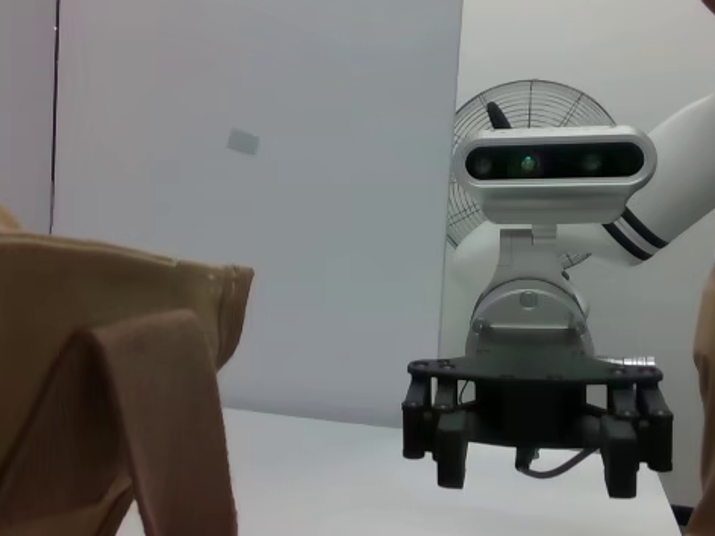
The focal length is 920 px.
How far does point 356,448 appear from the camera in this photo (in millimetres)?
791

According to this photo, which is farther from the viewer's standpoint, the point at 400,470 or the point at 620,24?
the point at 620,24

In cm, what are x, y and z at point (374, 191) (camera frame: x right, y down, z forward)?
(1.6, -7.1, 85.4)

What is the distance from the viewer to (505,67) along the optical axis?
241.0 centimetres

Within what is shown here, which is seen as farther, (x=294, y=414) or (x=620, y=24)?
(x=620, y=24)

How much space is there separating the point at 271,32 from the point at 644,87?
1712 millimetres

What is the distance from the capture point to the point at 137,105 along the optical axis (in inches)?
35.10

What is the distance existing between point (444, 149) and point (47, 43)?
1.298 feet

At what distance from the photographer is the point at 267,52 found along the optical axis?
0.863 metres

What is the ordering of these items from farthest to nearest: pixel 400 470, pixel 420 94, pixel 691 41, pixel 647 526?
pixel 691 41 > pixel 420 94 > pixel 400 470 > pixel 647 526

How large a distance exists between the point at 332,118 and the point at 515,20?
5.493 ft

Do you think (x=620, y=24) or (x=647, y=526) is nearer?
(x=647, y=526)

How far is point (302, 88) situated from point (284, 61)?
0.031 metres

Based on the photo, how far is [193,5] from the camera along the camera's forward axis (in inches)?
34.37

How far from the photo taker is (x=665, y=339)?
2.379 meters

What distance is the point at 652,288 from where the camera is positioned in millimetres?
2374

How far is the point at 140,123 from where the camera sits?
2.928ft

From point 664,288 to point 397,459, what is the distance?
1.773 metres

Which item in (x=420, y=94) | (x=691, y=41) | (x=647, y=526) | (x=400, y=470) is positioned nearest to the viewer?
(x=647, y=526)

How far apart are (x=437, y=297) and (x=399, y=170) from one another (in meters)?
0.123

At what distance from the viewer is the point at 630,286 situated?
2.382 meters

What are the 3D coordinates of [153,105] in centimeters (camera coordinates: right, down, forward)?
(-19.7, -15.8, 88.8)

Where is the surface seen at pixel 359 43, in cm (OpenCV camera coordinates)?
(0.2, -20.6, 84.5)
